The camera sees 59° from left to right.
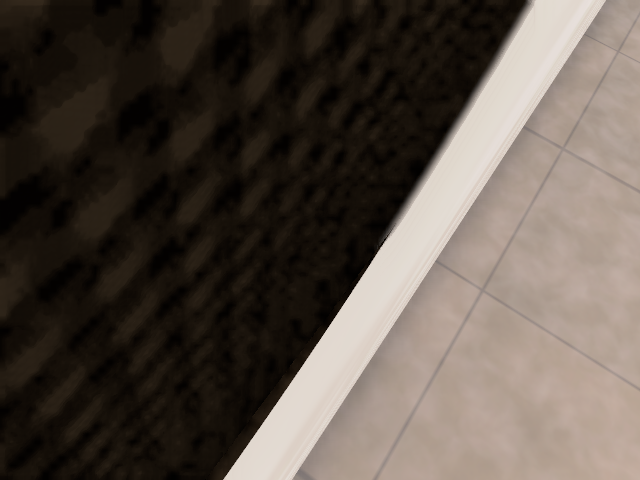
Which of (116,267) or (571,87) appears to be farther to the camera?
(571,87)

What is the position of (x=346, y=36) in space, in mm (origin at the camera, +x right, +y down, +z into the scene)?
(11, -86, 236)

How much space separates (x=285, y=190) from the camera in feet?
0.928

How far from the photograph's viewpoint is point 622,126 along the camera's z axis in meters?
1.062

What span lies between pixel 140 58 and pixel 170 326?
146 mm

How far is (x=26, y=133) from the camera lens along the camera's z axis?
4.45 inches

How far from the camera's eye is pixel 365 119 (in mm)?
341

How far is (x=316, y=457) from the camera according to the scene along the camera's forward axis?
66.1 centimetres

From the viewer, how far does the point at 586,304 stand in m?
0.834

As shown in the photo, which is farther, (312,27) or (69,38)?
(312,27)

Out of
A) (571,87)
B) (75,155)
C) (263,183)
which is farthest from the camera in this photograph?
(571,87)

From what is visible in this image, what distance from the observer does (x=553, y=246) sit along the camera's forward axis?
883 mm

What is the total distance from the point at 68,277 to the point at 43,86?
63mm

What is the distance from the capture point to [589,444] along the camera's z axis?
720mm

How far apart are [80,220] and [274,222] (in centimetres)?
15.7

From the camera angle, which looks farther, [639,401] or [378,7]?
[639,401]

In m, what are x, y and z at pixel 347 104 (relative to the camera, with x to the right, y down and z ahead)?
(0.014, -0.071, 0.292)

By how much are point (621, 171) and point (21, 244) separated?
3.490ft

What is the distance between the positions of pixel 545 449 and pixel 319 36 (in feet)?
2.185

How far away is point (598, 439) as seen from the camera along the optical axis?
72.5cm

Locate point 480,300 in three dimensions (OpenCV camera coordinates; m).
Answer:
(0.232, 0.087, 0.810)

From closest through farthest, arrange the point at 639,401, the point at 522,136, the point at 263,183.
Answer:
the point at 263,183, the point at 639,401, the point at 522,136

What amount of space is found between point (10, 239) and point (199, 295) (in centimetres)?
13.6
